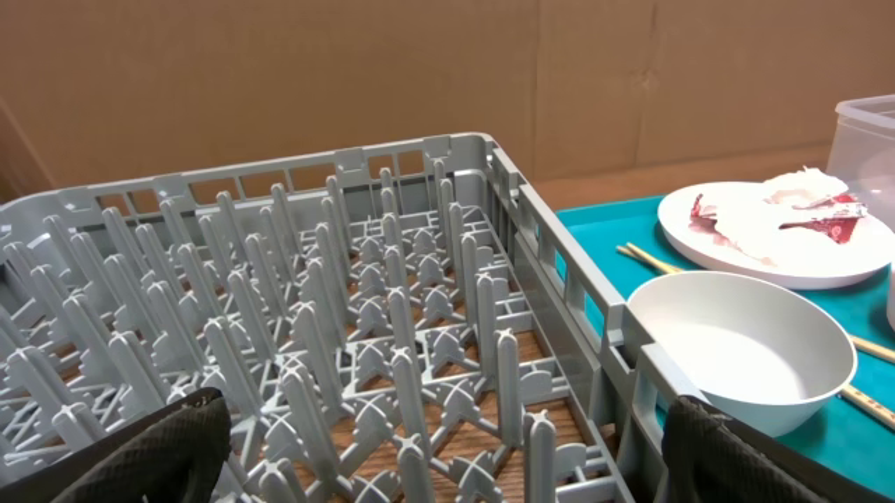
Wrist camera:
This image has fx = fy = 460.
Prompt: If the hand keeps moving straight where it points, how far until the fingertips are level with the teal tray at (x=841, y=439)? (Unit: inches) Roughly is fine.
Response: Approx. 4 inches.

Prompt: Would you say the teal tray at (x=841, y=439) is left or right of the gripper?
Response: The answer is right.

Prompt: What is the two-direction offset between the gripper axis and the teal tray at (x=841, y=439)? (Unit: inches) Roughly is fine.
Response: Shift 9 inches right and 5 inches down.

